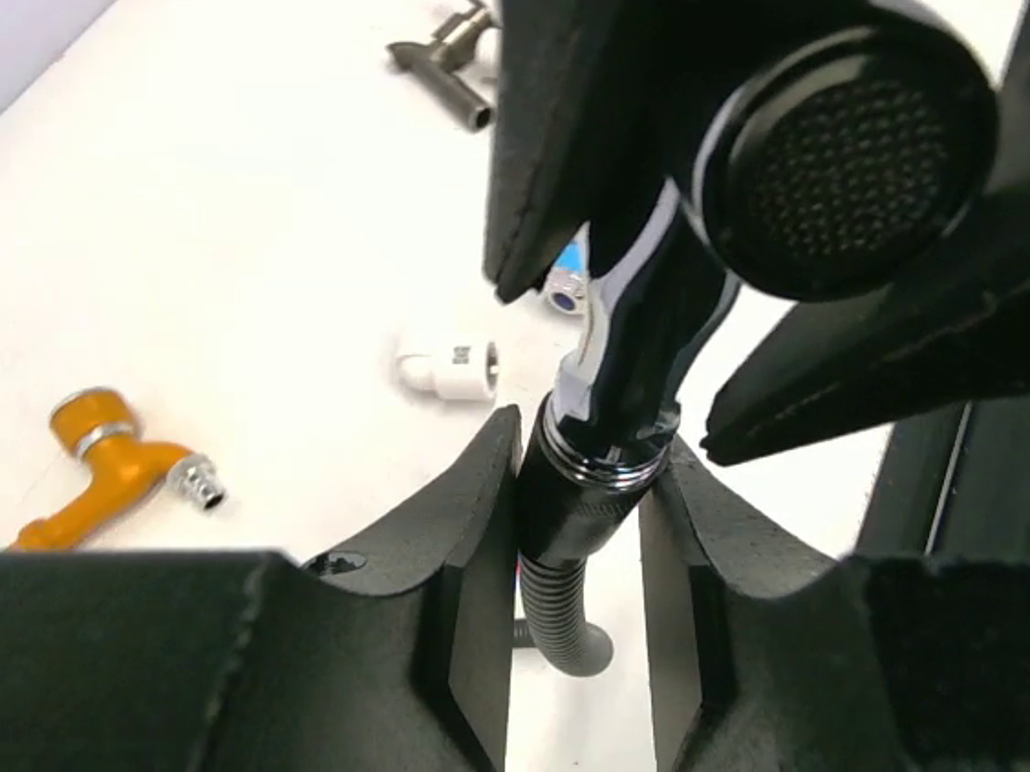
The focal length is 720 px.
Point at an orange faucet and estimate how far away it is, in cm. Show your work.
Position in the image: (101, 461)
Endpoints: (83, 391), (118, 518)
Size in pixels = √((118 − 83)² + (518 − 391)²) = 132 px
Physical size ≈ 7.6 cm
Distance = focal length × physical size ÷ size in pixels = 720 × 7.6 ÷ 132 = 41.5 cm
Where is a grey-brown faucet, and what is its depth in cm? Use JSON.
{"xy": [445, 48], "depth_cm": 51.8}
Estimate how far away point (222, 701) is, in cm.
3.2
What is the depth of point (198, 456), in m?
0.407
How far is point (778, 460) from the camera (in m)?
0.390
